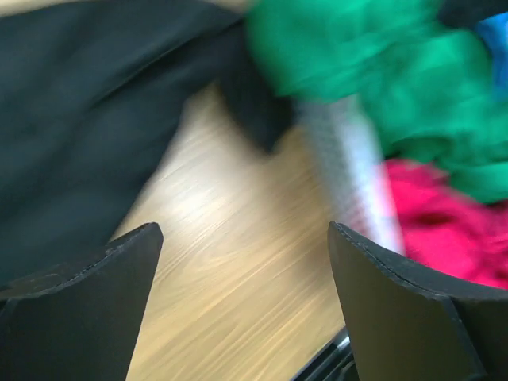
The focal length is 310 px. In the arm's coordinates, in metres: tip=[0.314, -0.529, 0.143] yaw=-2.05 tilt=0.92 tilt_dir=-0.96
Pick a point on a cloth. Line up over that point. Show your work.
Cloth: at (454, 234)
Spot straight below the gripper: (173, 202)
Offset right in the image ≈ 0.185 m
Offset up in the image ≈ -0.024 m
Image right, in the arm's axes = (cos(yaw), sin(yaw)) = (cos(-2.05), sin(-2.05)) = (-0.461, -0.887)
Image up, in the arm's axes = (-sin(yaw), cos(yaw)) = (0.887, -0.461)
Move = offset right * image right + offset up * image up = 0.185 * (-0.461, -0.887) + (-0.024) * (0.887, -0.461) = (-0.107, -0.153) m
New position = tip + move = (0.314, -0.529) + (-0.107, -0.153) = (0.207, -0.682) m
Length of the move = sqrt((-0.107)^2 + (-0.153)^2) = 0.187 m
Lined up before moving (within 0.02 m)? 0.187 >= 0.02, so no
